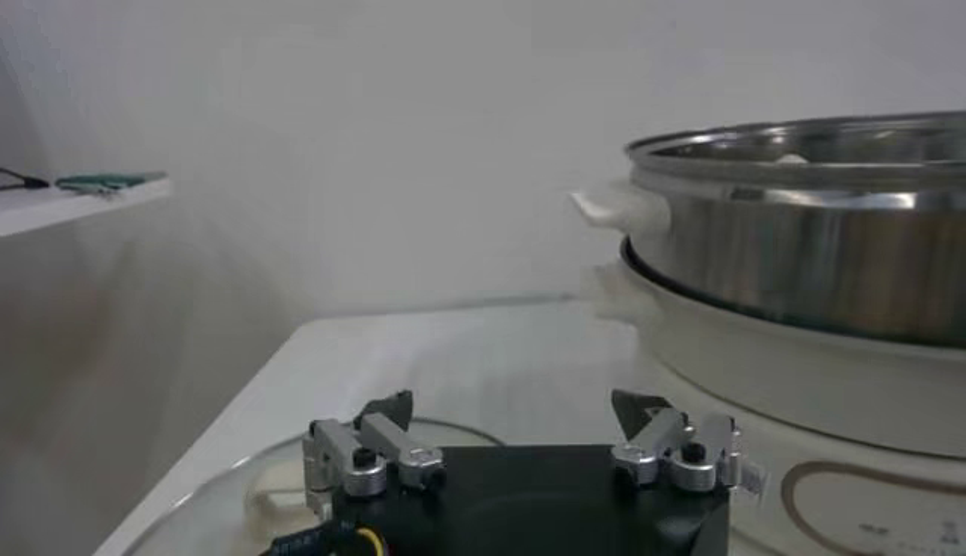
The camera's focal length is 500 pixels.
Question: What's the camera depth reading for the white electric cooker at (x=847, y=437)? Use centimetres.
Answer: ~23.1 centimetres.

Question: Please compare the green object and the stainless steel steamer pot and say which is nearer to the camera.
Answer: The stainless steel steamer pot.

